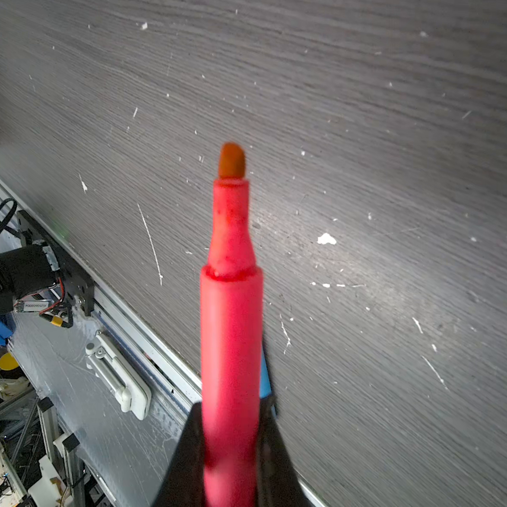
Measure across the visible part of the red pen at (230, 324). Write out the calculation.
Actual span ≈ 1.4 cm
Endpoints: (201, 324), (262, 324)
Span in pixels = 262 - 201 = 61 px
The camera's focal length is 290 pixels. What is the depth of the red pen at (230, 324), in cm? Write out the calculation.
Distance from the camera = focal length × actual span / span in pixels = 290 × 1.4 / 61 = 6.7 cm
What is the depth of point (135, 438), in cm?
44.4
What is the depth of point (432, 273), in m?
0.147
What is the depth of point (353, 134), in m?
0.150
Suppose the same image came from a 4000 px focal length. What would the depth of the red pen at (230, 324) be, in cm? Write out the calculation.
Distance from the camera = focal length × actual span / span in pixels = 4000 × 1.4 / 61 = 91.8 cm
